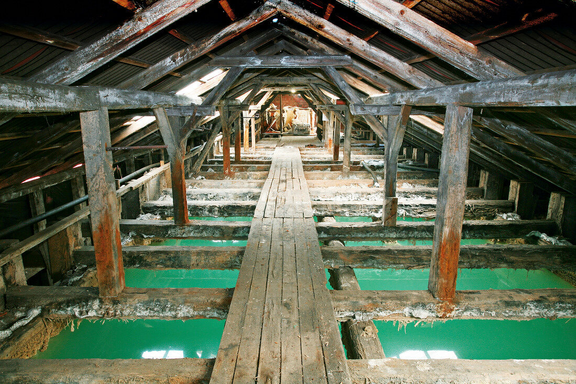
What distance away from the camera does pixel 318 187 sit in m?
6.41

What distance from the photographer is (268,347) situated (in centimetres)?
198

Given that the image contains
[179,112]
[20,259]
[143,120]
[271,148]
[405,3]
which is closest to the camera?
[405,3]

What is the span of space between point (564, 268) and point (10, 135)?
627 centimetres

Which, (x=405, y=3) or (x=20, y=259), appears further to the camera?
(x=20, y=259)

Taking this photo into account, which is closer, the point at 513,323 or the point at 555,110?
the point at 555,110

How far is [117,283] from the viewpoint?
9.13 feet

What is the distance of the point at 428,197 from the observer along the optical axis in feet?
20.4

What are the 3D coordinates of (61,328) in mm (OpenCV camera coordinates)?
(-2828, 1703, 3922)

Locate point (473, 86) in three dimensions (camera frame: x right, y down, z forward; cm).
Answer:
(133, -76, 226)

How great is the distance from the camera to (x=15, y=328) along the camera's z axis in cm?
265

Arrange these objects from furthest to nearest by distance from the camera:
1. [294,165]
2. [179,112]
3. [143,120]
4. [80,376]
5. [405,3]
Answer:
[294,165] > [143,120] > [179,112] > [405,3] > [80,376]

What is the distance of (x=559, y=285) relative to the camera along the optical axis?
17.8 ft

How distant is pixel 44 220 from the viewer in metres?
5.07

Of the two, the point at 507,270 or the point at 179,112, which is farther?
the point at 507,270

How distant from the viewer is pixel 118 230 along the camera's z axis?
9.35 feet

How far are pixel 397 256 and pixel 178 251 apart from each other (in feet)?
8.29

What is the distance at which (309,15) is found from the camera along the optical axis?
3.17m

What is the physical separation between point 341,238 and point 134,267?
2618 mm

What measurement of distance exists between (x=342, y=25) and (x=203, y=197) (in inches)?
153

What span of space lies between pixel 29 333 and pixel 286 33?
14.6 feet

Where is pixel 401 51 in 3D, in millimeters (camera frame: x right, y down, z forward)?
(1222, -1513, 3393)

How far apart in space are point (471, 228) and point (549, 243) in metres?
1.26
